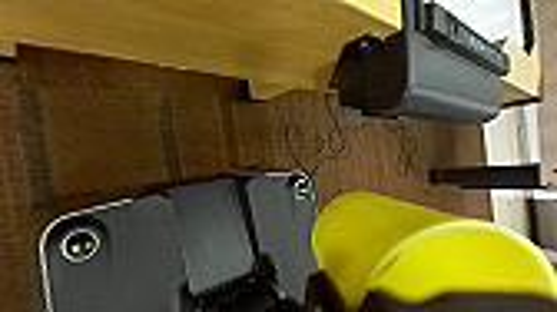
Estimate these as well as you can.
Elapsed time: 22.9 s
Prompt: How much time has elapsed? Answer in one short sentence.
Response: The elapsed time is 22.9 s.

Prompt: Next, the distance between point [38, 267] and the spot seen at [416, 257].
Response: 59.0 cm

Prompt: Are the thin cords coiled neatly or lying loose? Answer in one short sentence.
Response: The cords are lying loose in messy loops.

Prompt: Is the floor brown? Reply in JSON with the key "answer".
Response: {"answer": "yes"}

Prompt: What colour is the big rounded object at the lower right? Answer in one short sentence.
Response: It is bright yellow.

